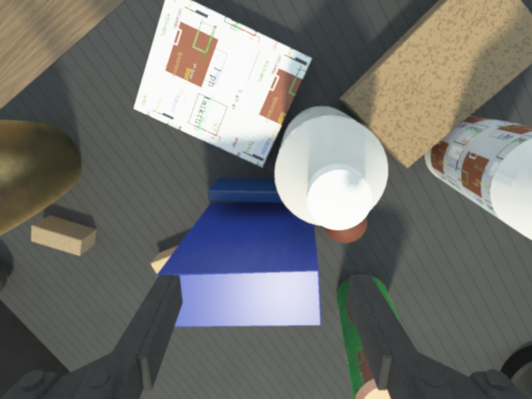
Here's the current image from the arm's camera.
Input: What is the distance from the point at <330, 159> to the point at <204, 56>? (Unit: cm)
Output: 15.9 centimetres
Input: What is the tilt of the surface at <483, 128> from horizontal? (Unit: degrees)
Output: 90 degrees
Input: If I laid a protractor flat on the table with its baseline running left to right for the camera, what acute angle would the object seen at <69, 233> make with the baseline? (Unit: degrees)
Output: 16 degrees
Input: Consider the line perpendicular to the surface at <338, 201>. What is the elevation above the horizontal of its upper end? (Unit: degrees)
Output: 90 degrees
